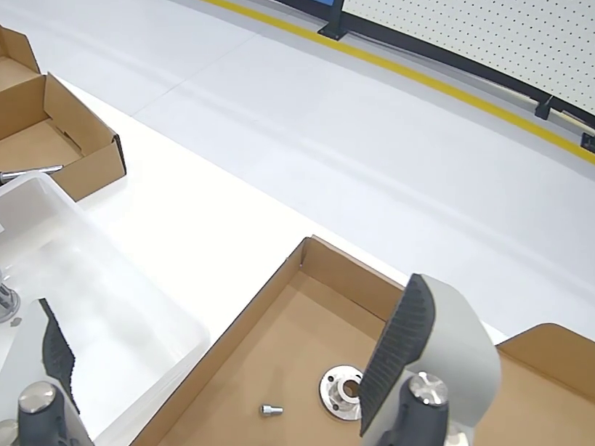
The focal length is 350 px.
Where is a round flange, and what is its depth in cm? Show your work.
Pixel: (338, 388)
Opposite edges: (340, 365), (340, 418)
Size in pixels = 418 - 365 = 53 px
Actual size: about 5.0 cm
Depth = focal length * actual size / size in pixels = 350 * 5.0 / 53 = 33.0 cm
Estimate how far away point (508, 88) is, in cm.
138.1
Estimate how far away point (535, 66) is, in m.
1.269
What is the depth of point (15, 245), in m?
0.435
